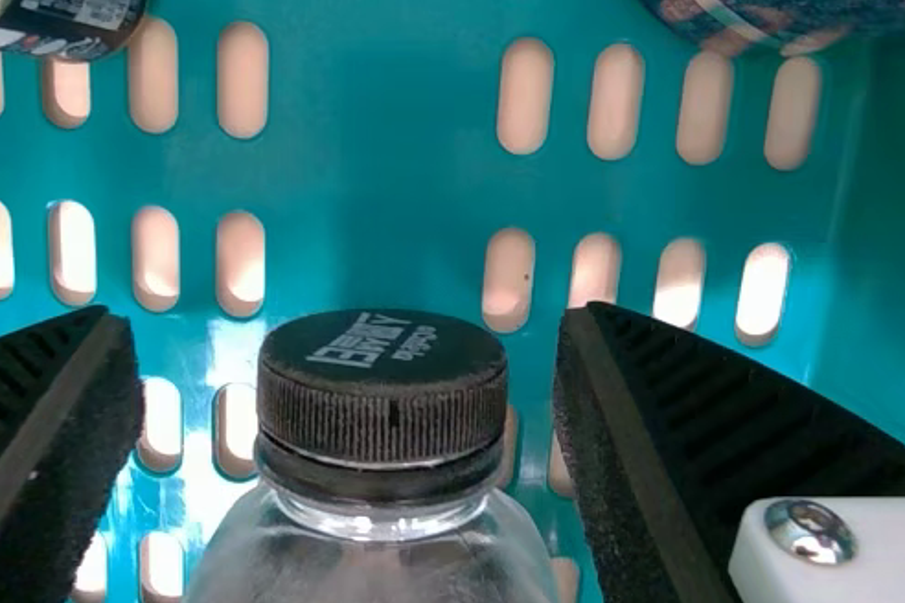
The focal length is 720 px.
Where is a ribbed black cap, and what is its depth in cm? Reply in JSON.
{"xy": [381, 401], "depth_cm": 9.5}
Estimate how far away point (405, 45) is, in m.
0.140
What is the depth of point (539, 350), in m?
0.153
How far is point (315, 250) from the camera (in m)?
0.149
